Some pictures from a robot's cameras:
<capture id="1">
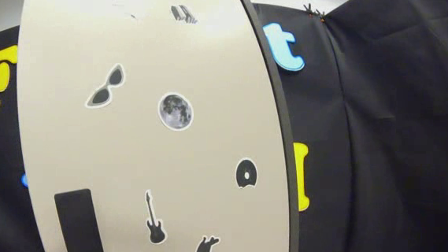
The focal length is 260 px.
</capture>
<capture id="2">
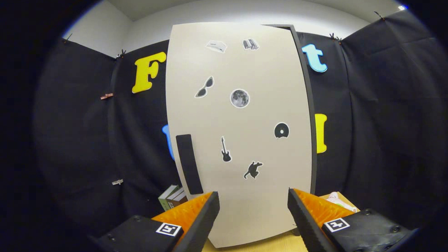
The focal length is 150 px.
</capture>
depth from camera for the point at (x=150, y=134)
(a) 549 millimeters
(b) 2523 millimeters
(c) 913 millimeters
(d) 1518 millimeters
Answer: c
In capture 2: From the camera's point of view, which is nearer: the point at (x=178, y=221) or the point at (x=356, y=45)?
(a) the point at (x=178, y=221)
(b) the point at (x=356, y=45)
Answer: a
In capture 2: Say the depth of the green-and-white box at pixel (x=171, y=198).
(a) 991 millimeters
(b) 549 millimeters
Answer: b
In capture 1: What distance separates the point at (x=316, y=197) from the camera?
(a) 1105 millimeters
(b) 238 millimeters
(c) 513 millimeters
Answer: a
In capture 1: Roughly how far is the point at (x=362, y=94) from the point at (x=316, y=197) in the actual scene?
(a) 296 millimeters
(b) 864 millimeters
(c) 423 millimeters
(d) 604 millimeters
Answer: d
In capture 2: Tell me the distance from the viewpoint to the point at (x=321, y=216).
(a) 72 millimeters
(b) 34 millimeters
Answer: a
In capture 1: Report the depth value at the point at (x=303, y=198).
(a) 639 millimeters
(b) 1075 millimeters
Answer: b
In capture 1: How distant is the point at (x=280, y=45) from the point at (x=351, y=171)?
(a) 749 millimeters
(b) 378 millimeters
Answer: a
